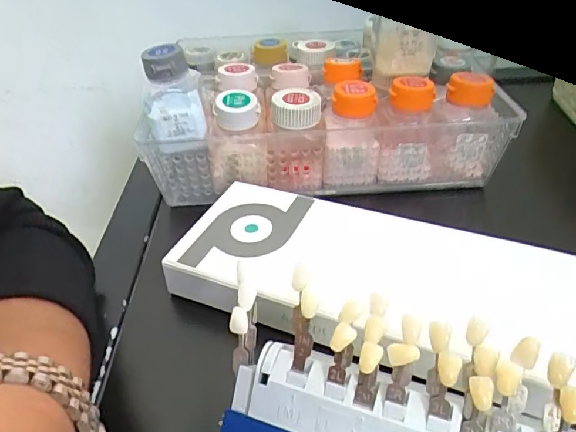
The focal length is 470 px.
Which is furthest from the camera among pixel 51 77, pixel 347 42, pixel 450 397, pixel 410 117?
pixel 51 77

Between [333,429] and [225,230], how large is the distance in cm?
13.9

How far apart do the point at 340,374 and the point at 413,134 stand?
0.200 m

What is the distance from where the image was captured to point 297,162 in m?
0.327

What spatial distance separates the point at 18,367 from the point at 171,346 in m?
0.194

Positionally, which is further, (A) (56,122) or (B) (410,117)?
(A) (56,122)

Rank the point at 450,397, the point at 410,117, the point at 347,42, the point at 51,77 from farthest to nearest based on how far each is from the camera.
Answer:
the point at 51,77
the point at 347,42
the point at 410,117
the point at 450,397

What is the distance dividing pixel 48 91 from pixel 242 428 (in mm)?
524

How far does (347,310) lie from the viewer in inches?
6.85

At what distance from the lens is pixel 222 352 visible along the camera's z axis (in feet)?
0.966

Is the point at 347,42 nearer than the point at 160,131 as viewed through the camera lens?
No

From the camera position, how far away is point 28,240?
0.826 ft

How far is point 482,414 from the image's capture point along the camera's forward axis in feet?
0.534

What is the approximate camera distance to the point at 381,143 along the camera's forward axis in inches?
12.90

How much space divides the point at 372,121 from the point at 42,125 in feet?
1.499

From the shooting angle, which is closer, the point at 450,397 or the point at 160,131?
the point at 450,397

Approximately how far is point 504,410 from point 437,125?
213mm

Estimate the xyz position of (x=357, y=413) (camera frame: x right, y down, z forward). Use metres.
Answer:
(0.026, 0.074, 0.174)

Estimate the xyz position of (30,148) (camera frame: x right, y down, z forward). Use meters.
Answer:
(-0.337, -0.089, 0.608)

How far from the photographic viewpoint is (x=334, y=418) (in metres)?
0.177

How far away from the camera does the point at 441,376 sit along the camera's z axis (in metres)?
0.166

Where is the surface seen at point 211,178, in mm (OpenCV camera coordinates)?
(-54, -26, 329)

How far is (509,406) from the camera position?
0.529 feet
